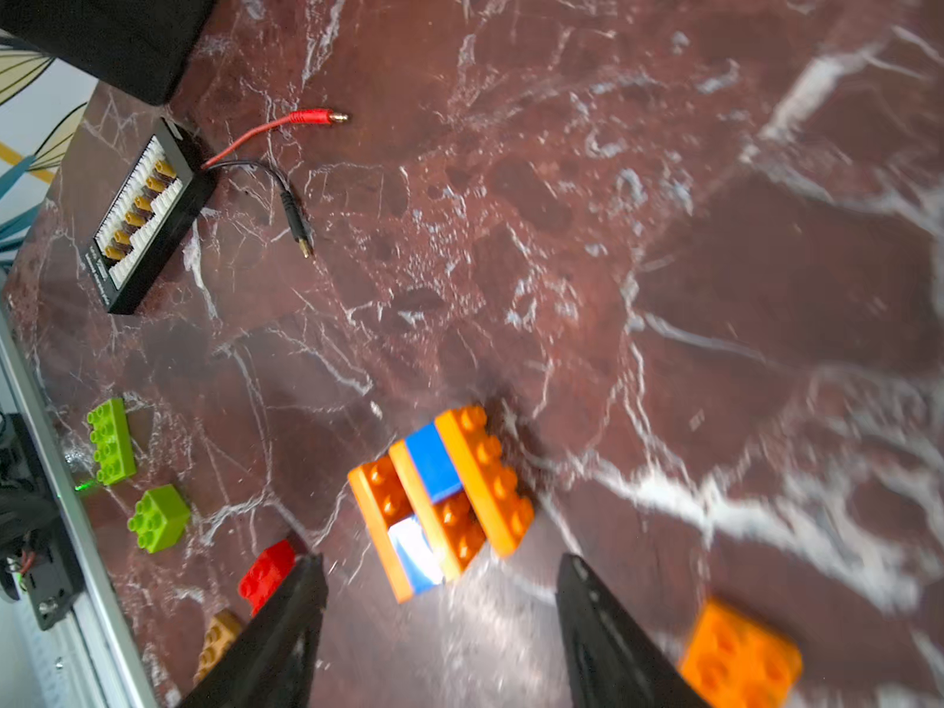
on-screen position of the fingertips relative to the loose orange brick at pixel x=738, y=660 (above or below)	above
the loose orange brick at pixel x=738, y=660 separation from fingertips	14.6 centimetres
